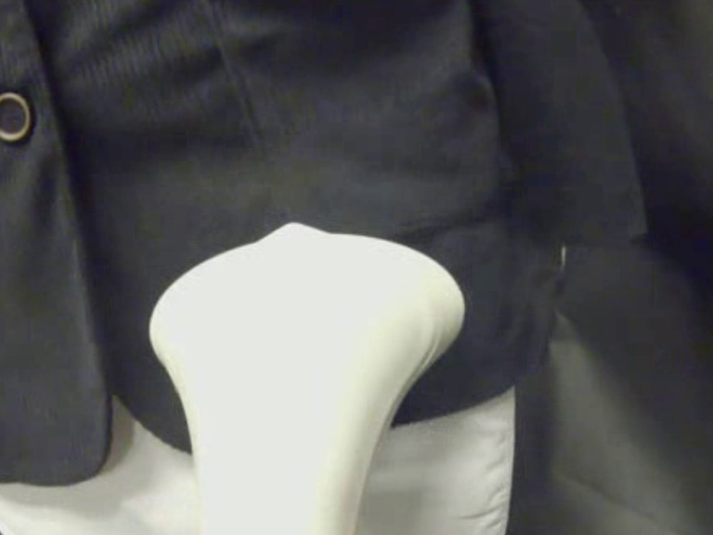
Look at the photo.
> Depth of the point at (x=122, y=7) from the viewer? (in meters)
Roughly 0.175 m.
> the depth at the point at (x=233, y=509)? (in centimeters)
Roughly 10.8 cm.
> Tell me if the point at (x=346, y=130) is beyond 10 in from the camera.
No.
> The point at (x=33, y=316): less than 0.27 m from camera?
Yes.
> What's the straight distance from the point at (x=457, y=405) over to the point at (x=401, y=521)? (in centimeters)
Roughly 7.3 cm.
